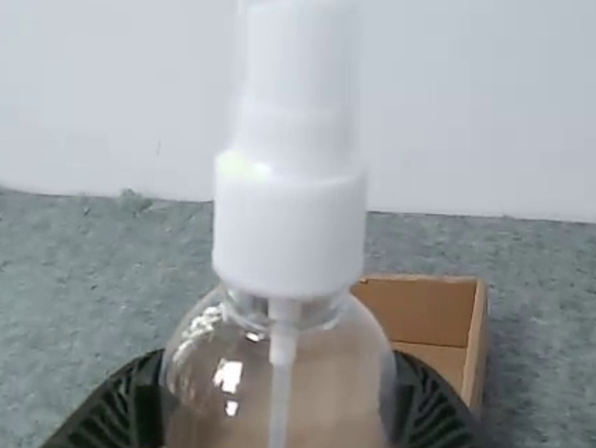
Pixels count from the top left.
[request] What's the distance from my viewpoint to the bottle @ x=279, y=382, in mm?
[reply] Approximately 96 mm.
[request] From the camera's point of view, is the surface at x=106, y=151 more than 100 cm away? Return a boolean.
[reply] false
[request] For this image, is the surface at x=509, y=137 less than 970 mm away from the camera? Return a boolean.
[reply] true
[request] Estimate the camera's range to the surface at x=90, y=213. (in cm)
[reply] About 60.4 cm from the camera.
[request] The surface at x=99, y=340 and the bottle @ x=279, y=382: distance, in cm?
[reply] I get 37.6 cm.
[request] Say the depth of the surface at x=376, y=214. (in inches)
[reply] The surface at x=376, y=214 sits about 20.0 in away.
